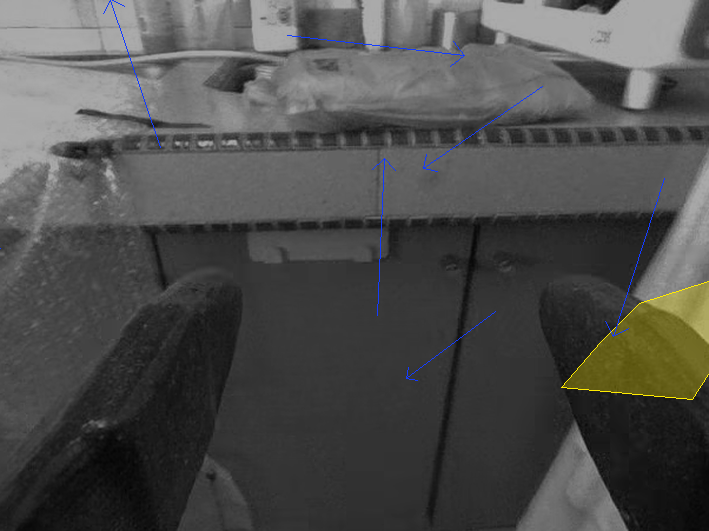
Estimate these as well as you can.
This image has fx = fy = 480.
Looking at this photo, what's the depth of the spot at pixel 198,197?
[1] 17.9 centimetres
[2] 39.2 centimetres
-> [2] 39.2 centimetres
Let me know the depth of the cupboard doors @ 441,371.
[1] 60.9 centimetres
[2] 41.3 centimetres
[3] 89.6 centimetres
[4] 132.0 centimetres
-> [1] 60.9 centimetres
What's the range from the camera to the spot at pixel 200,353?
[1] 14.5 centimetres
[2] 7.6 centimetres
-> [2] 7.6 centimetres
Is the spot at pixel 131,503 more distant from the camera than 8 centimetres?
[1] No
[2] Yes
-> [1] No
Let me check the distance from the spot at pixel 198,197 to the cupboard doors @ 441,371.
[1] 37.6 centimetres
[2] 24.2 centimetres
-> [1] 37.6 centimetres
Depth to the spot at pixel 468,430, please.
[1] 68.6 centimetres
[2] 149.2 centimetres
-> [1] 68.6 centimetres
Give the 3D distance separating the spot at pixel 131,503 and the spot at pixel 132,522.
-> 0.3 centimetres
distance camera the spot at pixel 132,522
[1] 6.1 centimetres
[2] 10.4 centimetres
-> [1] 6.1 centimetres
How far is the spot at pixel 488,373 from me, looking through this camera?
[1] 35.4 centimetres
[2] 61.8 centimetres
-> [2] 61.8 centimetres
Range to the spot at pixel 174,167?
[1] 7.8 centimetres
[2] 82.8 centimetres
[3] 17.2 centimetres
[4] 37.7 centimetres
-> [4] 37.7 centimetres
